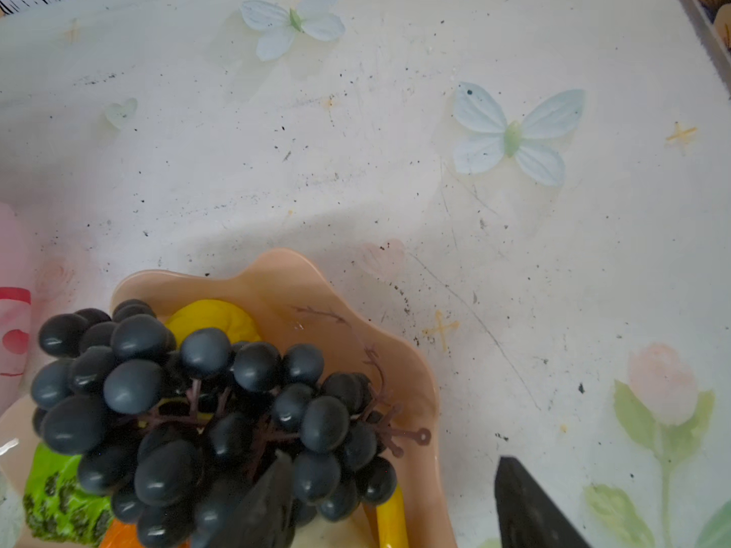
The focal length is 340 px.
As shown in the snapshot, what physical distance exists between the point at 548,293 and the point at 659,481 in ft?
0.393

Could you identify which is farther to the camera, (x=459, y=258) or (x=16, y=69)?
(x=16, y=69)

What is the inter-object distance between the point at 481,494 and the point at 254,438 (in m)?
0.148

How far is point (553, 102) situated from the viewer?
269 millimetres

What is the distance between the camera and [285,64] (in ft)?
1.090

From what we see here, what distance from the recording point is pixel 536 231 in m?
0.241

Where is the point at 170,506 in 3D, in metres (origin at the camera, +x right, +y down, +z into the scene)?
(-0.064, 0.072, 0.119)

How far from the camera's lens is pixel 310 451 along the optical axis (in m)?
0.126

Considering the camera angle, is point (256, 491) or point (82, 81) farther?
point (82, 81)

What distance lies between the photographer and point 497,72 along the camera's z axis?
0.943 feet

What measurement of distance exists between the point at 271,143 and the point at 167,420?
0.233 metres

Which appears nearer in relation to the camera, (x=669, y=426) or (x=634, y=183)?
(x=669, y=426)

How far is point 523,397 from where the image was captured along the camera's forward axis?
21.2cm

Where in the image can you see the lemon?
(212, 319)

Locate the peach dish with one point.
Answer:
(392, 361)

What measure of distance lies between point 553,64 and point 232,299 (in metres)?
0.310

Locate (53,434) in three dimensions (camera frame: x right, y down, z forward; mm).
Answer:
(-105, 51, 125)

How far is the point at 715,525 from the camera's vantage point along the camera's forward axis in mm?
174

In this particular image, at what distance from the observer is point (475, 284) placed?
0.239 metres
